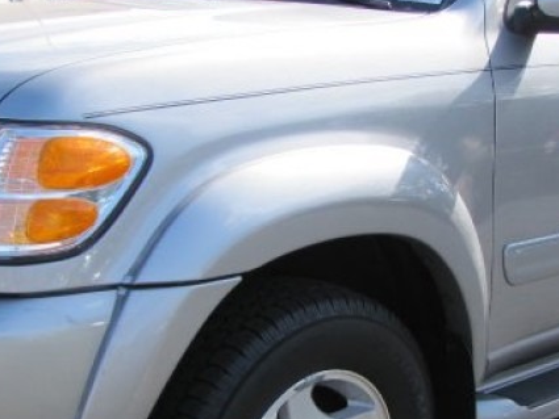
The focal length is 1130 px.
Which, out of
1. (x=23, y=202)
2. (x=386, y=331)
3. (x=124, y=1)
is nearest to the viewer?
(x=23, y=202)

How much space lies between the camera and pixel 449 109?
2.73m

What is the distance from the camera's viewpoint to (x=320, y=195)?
2364 millimetres

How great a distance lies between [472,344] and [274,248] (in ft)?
2.64

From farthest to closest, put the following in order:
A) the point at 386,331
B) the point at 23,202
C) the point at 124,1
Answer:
the point at 124,1 → the point at 386,331 → the point at 23,202

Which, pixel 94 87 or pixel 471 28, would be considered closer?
pixel 94 87

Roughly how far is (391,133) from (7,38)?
2.89 ft

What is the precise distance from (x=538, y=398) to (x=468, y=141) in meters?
0.75

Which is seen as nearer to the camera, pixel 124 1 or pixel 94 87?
pixel 94 87

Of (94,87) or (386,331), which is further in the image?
(386,331)

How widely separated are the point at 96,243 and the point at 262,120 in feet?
1.54

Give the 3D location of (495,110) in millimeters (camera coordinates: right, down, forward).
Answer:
(537, -244, 2842)

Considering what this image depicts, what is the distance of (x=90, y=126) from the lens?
6.96ft

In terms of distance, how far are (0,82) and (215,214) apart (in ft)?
1.58

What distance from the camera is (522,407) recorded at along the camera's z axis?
9.63 feet

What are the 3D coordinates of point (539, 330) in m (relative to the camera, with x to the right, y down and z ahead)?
(0.73, 0.34, 3.16)

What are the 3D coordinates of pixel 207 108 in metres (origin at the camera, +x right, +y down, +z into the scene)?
(-0.14, -0.20, 2.27)

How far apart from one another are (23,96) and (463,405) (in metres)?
1.43

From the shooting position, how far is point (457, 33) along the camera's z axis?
2842mm

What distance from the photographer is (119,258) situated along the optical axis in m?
2.09

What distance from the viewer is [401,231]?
101 inches

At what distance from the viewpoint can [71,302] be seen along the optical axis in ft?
6.71

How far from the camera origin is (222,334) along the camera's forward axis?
231 cm
